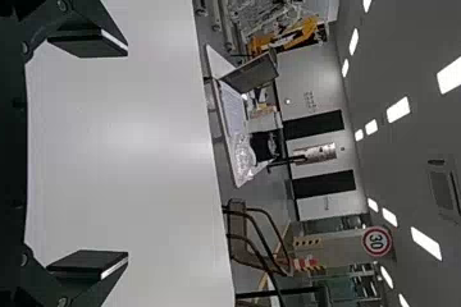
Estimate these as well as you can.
Operator: the round red-rimmed sign at column 375, row 239 how wide
No need to be exact. Spell it out.
Robot: forty-four centimetres
Operator: Depth reading at the round red-rimmed sign at column 375, row 239? No need to be exact. Spell it out.
Robot: four hundred forty-five centimetres
